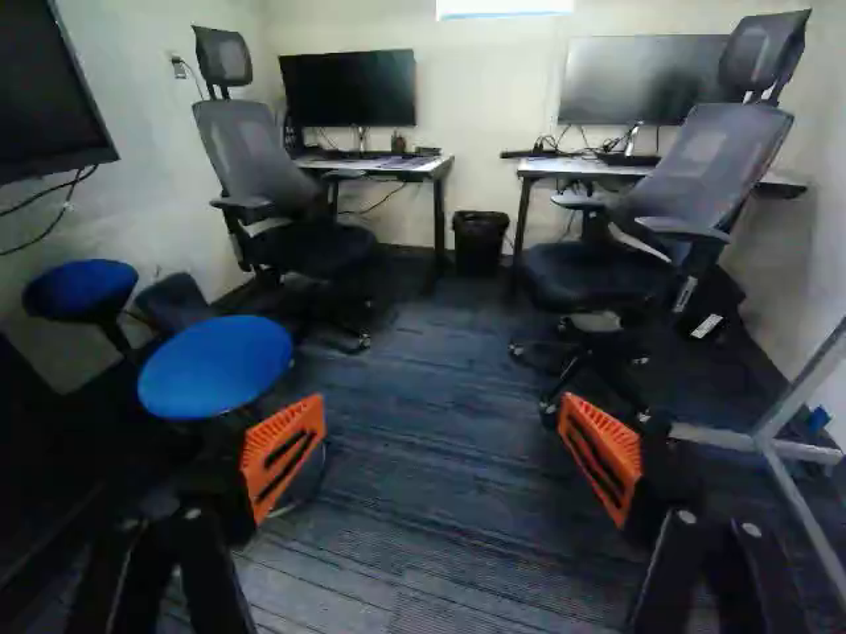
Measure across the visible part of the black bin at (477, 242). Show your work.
Real span ≈ 30.5 cm
Edges: (455, 242), (501, 244)
Span in pixels = √((501 - 455)² + (244 - 242)²) = 46 px
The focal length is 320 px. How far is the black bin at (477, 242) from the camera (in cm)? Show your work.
Distance = focal length × real span / span in pixels = 320 × 30.5 / 46 = 212.2 cm
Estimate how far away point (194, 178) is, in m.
1.622
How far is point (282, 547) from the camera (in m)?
0.891
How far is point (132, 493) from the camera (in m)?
1.002
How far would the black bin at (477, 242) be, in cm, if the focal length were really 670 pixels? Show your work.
Distance = focal length × real span / span in pixels = 670 × 30.5 / 46 = 444.2 cm
